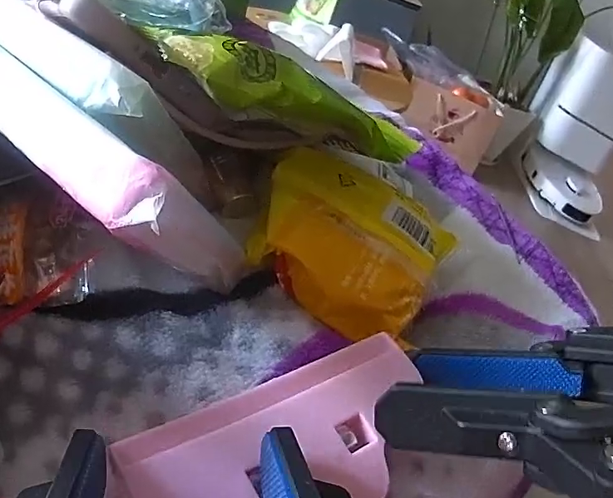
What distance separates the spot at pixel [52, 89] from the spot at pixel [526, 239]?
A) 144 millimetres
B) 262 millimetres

B) 262 millimetres

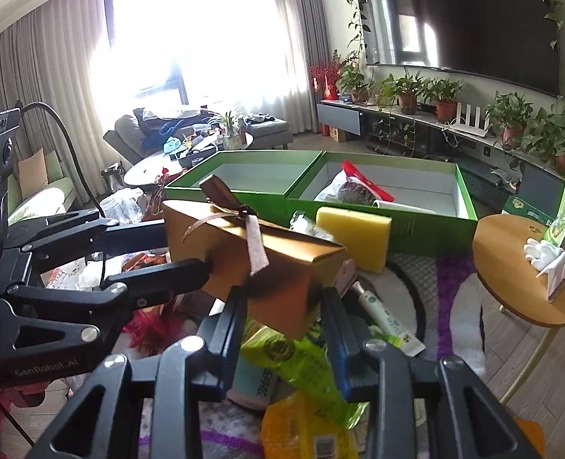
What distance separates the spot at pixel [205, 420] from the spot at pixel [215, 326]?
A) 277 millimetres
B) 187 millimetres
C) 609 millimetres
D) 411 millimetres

B) 187 millimetres

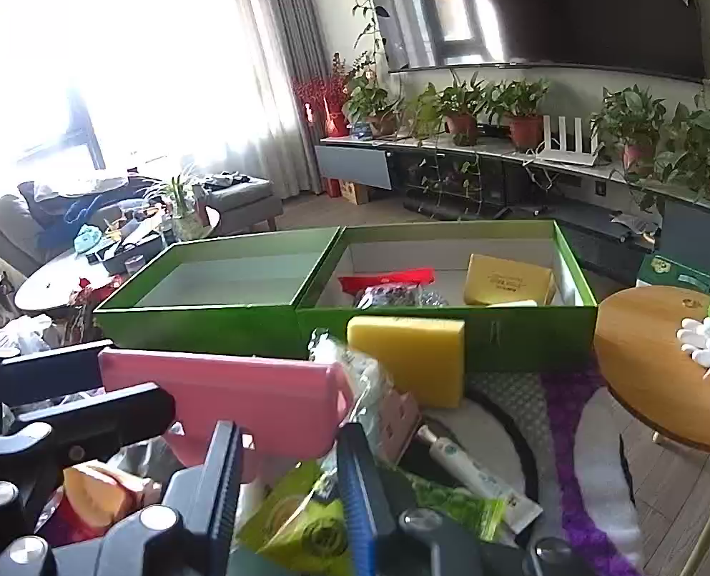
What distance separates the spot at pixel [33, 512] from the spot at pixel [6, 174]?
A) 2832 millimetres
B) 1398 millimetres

A) 2832 millimetres

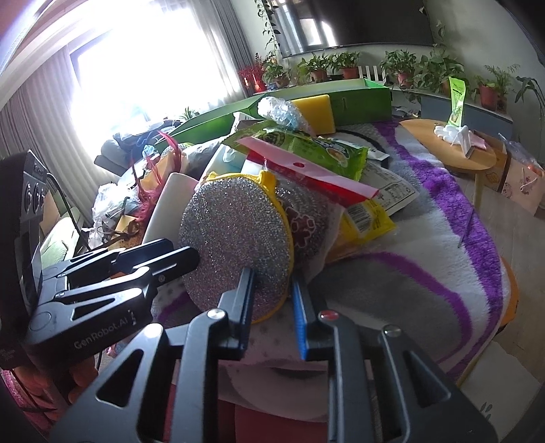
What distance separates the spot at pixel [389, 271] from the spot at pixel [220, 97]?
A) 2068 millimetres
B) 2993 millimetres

B) 2993 millimetres

